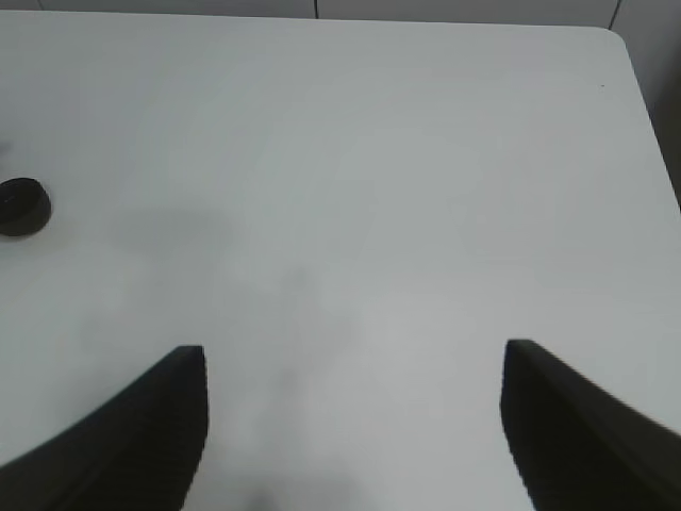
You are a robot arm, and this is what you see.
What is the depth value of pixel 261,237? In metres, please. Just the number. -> 0.426
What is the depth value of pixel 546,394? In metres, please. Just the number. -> 0.097
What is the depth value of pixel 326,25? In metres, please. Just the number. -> 0.593
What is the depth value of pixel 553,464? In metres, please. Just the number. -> 0.095
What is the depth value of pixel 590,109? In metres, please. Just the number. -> 0.525
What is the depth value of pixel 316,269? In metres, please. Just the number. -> 0.410
